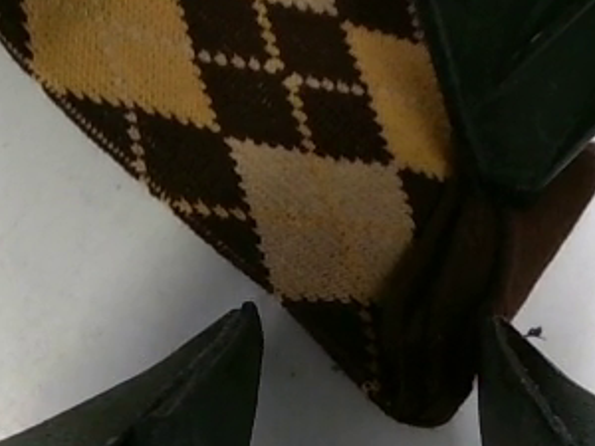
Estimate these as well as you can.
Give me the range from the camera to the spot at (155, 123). Roughly 16.0 cm from the viewpoint.
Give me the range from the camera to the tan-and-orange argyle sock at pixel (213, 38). Roughly 16.4 cm from the viewpoint.
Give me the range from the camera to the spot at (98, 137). Roughly 15.9 cm from the viewpoint.
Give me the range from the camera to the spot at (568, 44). Roughly 13.0 cm from the viewpoint.
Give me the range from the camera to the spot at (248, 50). Roughly 16.5 cm from the viewpoint.
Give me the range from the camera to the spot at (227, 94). Roughly 16.2 cm from the viewpoint.
